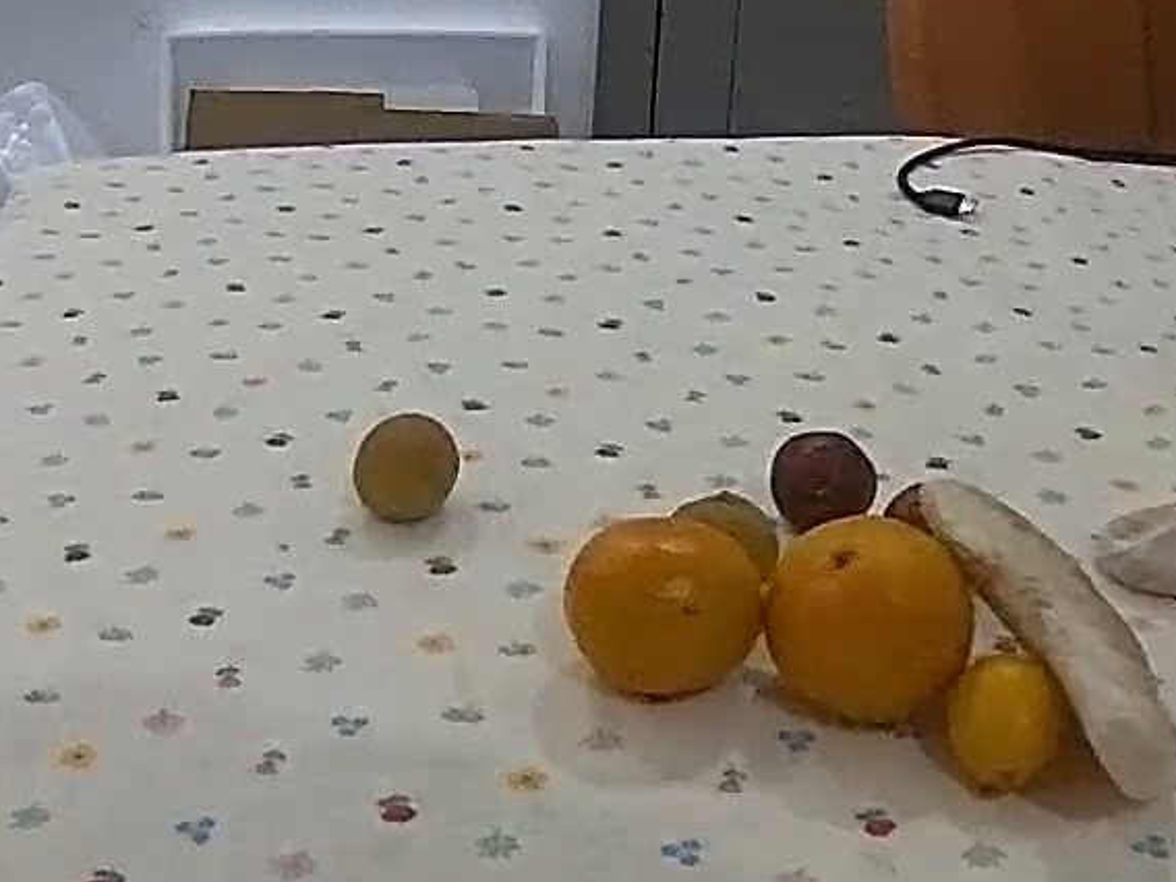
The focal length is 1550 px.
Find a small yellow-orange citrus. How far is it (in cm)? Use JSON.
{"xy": [1009, 721], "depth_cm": 29.0}
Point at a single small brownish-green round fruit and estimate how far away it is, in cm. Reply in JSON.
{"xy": [404, 468], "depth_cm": 36.5}
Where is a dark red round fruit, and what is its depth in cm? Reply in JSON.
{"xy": [825, 475], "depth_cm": 37.5}
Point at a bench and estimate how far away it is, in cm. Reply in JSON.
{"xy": [63, 632], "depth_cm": 32.0}
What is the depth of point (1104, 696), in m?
0.280
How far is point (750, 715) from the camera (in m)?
0.315
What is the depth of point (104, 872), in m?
0.258
